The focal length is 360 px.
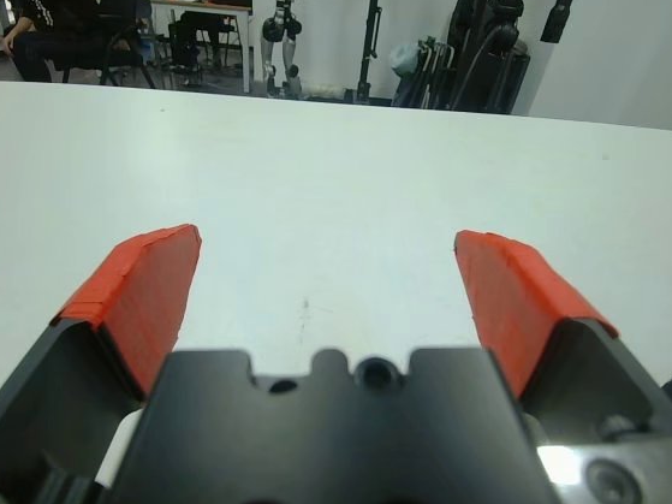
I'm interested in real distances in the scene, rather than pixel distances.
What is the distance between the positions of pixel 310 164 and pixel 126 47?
2773 millimetres

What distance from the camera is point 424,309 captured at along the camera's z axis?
0.709 ft

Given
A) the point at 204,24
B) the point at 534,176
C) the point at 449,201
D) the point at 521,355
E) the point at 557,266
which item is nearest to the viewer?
the point at 521,355

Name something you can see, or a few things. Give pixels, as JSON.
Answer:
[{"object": "seated person", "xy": [58, 22]}]

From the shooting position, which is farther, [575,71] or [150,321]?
[575,71]

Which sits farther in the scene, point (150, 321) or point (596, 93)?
point (596, 93)

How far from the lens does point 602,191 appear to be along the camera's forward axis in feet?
1.369

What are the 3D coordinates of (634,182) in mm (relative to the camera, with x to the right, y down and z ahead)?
(374, -87, 461)

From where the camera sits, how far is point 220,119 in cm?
47.6

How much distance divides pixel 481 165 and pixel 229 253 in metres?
0.337

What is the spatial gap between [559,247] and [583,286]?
2.12 inches

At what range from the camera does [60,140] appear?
1.197 ft

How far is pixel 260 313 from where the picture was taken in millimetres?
198

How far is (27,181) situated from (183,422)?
0.344m

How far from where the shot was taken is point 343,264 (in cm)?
24.4

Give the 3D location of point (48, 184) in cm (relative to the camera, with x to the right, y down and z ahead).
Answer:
(-23.2, -5.4, 28.8)

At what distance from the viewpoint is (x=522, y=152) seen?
505 millimetres

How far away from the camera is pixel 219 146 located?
397mm
